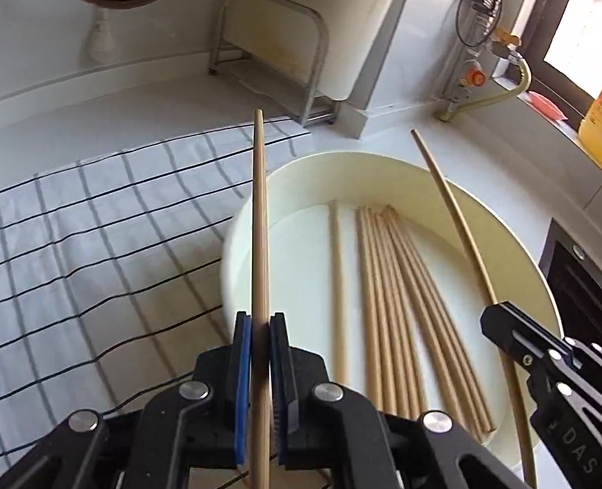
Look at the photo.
the spot at pixel (10,134) z distance from camera ... 0.32m
the spot at pixel (307,446)/the spot at pixel (429,275) farther from lens ... the spot at pixel (429,275)
closest between the spot at pixel (240,222) and the spot at pixel (430,12) ... the spot at pixel (240,222)
estimated depth of the spot at pixel (305,419) ... 0.07m
the spot at pixel (338,431) distance from lens ... 0.07m
